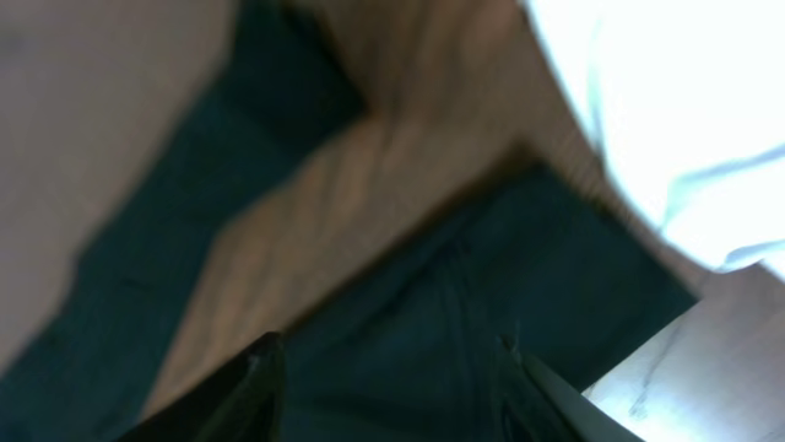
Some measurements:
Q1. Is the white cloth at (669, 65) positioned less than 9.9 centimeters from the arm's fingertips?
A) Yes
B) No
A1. B

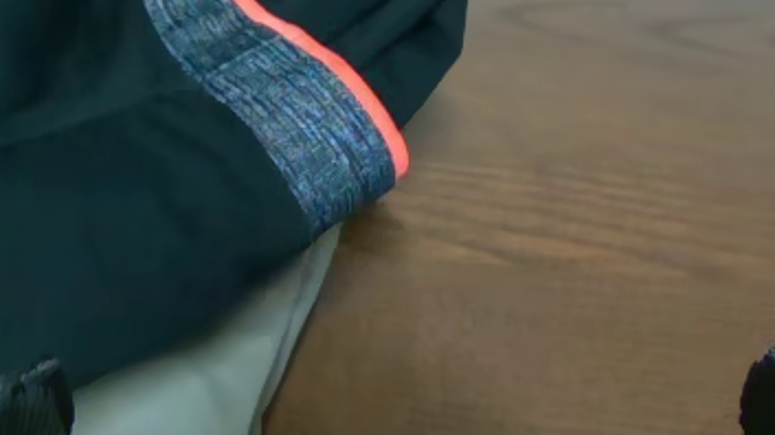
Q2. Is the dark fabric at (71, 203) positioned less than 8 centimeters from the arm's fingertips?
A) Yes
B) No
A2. B

